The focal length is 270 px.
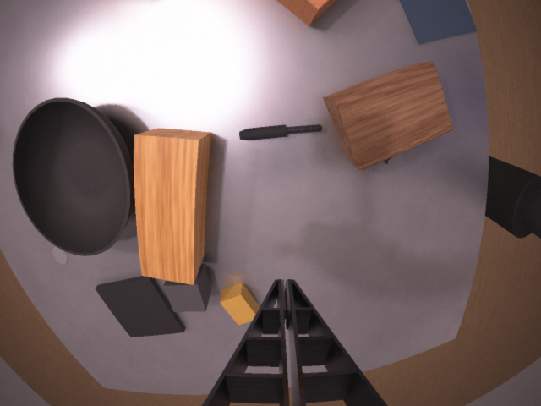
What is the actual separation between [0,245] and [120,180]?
11.44 inches

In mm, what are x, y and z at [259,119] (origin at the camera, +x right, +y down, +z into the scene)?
(-9, -70, 217)

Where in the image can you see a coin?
[59,255]

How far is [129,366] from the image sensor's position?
0.344 meters

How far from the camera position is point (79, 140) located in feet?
0.691

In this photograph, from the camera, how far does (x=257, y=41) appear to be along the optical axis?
0.631 ft

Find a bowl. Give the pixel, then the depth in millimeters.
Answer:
(73,176), 223 millimeters

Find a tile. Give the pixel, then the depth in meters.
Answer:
(140, 307), 0.280 meters

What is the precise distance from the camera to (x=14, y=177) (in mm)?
175

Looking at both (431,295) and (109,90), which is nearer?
(109,90)

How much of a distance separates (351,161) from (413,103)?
72mm

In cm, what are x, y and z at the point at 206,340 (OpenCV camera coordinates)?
(-8.3, 18.0, 31.2)

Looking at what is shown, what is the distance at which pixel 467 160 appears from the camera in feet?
0.762

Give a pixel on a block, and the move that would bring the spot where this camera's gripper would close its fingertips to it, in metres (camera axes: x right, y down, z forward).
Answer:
(171, 201), offset (-0.081, -0.048, 0.050)

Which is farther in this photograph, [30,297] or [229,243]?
[30,297]

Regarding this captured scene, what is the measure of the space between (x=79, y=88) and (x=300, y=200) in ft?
0.796

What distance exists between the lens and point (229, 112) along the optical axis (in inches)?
8.41

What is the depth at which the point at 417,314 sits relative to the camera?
309 mm

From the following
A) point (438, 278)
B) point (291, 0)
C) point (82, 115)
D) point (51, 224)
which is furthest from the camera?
point (438, 278)

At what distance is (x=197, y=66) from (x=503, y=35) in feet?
5.894

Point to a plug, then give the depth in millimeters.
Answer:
(276,131), 211 millimeters

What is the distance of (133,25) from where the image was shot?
0.588 feet
